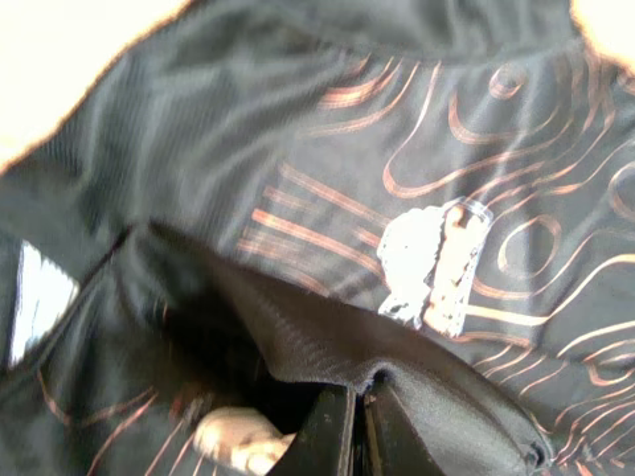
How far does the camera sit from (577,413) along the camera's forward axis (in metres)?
0.24

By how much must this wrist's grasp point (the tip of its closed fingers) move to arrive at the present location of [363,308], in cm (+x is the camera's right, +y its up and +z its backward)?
(1.3, 0.0, -10.9)

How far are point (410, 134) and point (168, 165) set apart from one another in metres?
0.12

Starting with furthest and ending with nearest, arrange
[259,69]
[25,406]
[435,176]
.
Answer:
[435,176], [259,69], [25,406]

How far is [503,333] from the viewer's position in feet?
0.74

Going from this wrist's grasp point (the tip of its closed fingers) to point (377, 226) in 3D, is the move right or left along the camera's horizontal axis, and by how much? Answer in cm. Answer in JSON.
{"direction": "right", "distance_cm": 2.1}

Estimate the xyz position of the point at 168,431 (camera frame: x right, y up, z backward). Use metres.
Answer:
(-0.059, -0.077, -0.177)

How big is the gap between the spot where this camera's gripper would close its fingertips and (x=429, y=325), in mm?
130

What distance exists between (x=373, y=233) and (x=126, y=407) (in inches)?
5.01

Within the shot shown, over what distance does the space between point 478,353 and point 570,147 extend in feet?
0.44

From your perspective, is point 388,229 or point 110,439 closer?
point 110,439

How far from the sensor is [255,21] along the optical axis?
19.5cm

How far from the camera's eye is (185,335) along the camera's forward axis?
185 millimetres

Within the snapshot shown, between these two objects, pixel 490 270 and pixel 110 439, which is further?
pixel 490 270

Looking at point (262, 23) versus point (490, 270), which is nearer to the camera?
point (262, 23)

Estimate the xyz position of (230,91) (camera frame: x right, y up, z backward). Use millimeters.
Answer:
(-37, 64, -192)

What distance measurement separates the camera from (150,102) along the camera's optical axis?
0.18 m

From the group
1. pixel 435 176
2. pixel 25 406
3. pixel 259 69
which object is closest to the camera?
pixel 25 406

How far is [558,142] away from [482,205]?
0.222ft

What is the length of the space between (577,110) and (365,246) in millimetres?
160

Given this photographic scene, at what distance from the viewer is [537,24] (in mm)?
237

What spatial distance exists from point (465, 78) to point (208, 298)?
0.559ft

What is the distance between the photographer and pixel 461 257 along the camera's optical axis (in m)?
0.22

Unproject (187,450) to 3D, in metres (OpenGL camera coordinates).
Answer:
(-0.052, -0.085, -0.178)

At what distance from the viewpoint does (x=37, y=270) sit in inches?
6.80

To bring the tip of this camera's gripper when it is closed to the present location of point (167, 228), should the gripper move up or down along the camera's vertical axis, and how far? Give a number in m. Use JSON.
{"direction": "up", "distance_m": 0.038}

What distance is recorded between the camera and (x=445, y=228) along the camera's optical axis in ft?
0.72
